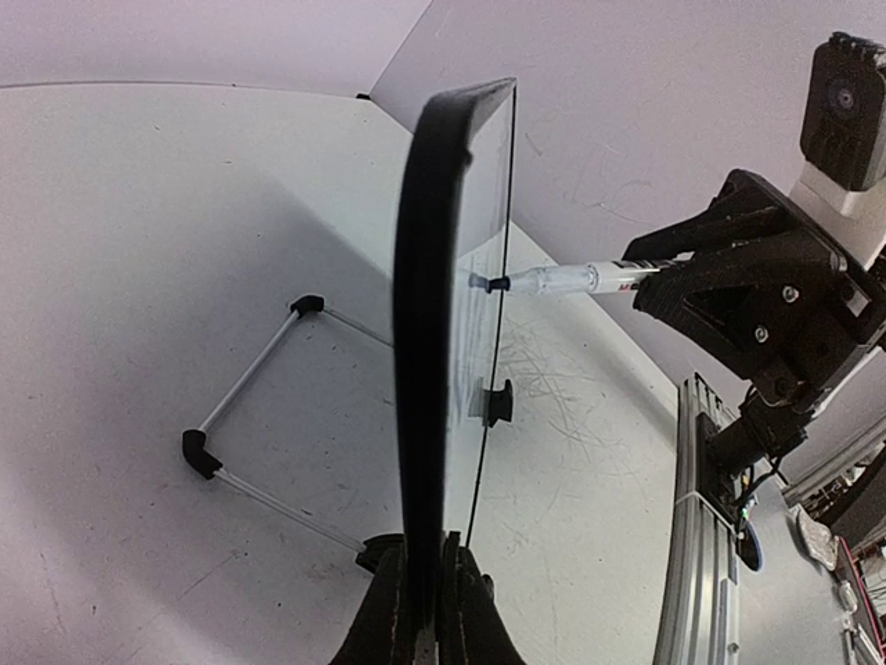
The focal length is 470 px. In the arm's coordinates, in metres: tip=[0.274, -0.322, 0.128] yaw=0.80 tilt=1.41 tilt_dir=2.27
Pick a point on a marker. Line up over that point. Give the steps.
Marker: pixel (595, 277)
Where the gripper would land: (268, 651)
Gap right in the image ≈ 0.032 m
Gap up in the image ≈ 0.079 m
Image right, in the arm's axes = (cos(yaw), sin(yaw)) = (cos(0.80), sin(0.80)) = (0.697, 0.717)
Image up, in the arm's axes = (-sin(yaw), cos(yaw)) = (-0.717, 0.697)
Move = gap right × image right + gap up × image up = 0.032 × (0.697, 0.717) + 0.079 × (-0.717, 0.697) = (-0.034, 0.078) m
Target = tip + move = (0.274, -0.322) + (-0.034, 0.078) = (0.240, -0.244) m
Length of the move = √((-0.034)² + 0.078²) = 0.085 m
Lined up before the move (within 0.02 m)? 0.085 ≥ 0.02, so no
